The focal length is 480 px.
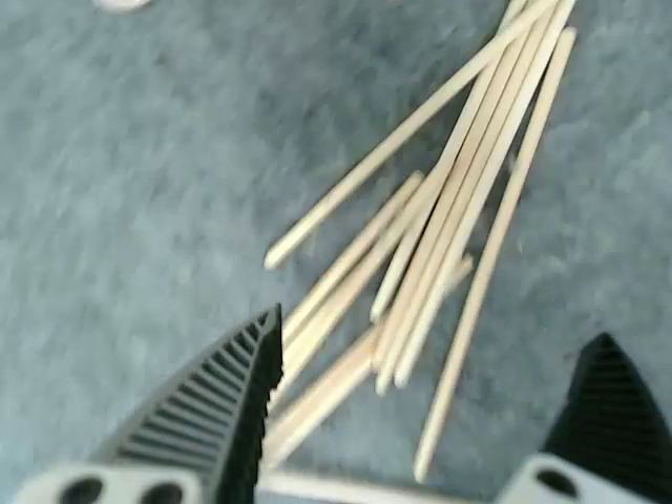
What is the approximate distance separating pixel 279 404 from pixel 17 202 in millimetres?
132

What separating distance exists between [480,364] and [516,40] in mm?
121

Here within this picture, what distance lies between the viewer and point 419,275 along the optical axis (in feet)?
0.592

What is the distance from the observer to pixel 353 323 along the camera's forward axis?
0.193 m

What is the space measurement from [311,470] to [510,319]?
0.108m

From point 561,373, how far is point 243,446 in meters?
0.151

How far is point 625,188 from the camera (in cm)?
17.1

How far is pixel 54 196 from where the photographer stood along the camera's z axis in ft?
0.609

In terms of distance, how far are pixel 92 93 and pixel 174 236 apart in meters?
0.060

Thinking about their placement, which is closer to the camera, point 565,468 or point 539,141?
point 565,468

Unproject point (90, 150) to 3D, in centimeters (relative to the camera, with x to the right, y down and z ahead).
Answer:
(-8.7, -3.6, 17.8)

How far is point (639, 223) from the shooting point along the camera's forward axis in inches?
6.84

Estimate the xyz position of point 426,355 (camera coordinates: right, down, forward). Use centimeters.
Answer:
(4.0, 4.3, 19.3)

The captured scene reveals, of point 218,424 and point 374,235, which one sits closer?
point 218,424

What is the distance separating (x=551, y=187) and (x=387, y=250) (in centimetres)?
6.2

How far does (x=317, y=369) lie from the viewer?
0.648 ft

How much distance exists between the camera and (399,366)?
19.0cm

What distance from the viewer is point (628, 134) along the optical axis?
0.165 metres

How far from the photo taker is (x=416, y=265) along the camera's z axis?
17.9cm

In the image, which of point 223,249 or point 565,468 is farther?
point 223,249

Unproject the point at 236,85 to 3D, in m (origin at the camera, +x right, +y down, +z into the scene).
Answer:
(-0.031, -0.057, 0.167)
